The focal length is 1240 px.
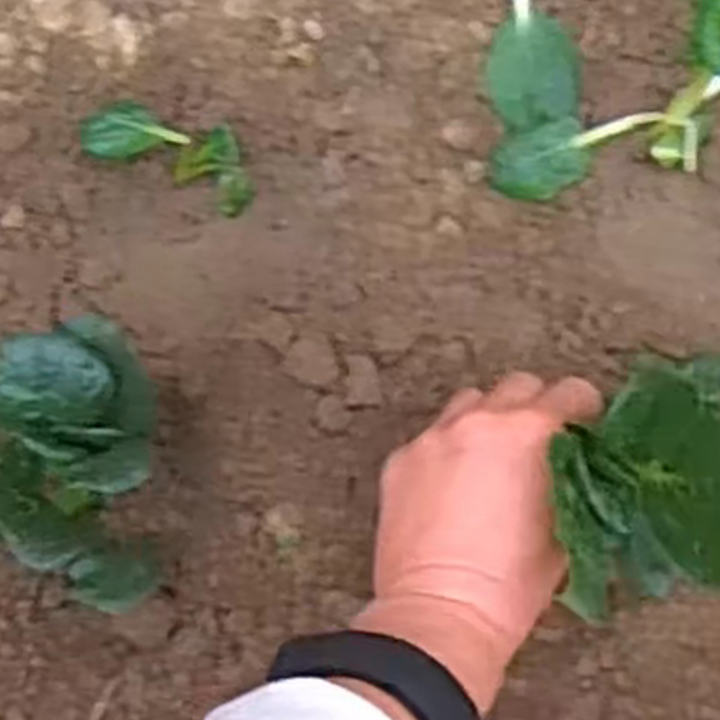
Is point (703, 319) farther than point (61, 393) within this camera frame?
Yes

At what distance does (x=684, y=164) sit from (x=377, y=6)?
161mm

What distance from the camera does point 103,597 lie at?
0.51 meters

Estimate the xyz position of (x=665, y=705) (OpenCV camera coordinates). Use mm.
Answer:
(126, 143, 530)

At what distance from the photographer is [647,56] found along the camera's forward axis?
0.59m

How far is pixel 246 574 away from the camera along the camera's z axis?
55.0 cm

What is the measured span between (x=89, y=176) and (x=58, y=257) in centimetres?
4.1

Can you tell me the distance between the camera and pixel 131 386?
0.49 m

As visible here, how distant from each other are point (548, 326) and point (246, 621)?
0.618ft

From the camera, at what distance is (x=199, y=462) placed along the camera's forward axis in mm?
563

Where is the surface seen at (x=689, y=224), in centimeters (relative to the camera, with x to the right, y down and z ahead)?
(15.2, -6.3, 58.9)

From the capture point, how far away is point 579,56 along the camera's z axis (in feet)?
1.92

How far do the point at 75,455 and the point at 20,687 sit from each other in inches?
4.63

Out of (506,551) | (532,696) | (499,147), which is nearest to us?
(506,551)

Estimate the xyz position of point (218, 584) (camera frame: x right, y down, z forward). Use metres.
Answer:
(-0.063, 0.100, 0.550)

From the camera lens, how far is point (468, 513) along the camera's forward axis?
44.5 cm

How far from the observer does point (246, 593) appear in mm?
549

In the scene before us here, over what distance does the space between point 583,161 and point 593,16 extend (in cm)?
7.0

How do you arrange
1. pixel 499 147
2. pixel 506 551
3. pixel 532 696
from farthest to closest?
1. pixel 499 147
2. pixel 532 696
3. pixel 506 551

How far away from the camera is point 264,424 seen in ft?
1.83

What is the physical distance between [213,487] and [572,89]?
0.817ft

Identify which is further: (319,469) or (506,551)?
(319,469)
